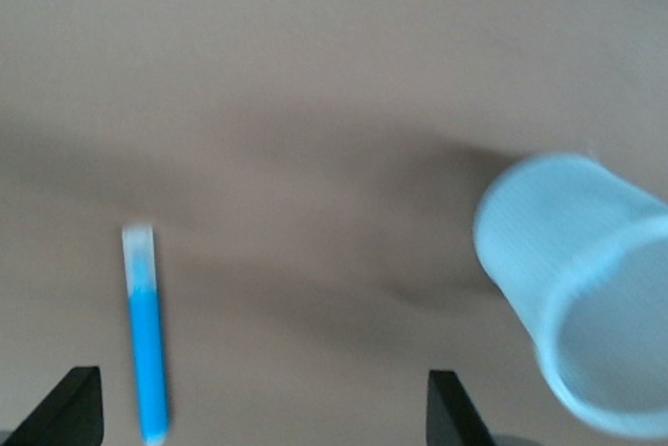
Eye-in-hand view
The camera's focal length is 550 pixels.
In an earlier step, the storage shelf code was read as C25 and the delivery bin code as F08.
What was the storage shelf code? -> The storage shelf code was C25.
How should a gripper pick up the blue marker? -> Grip gently across its narrow sides
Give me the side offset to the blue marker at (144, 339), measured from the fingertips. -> 7.7cm left
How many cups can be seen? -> One cup
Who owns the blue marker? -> I can't tell from the photo who owns the marker.
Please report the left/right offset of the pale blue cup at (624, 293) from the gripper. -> 17.3cm right
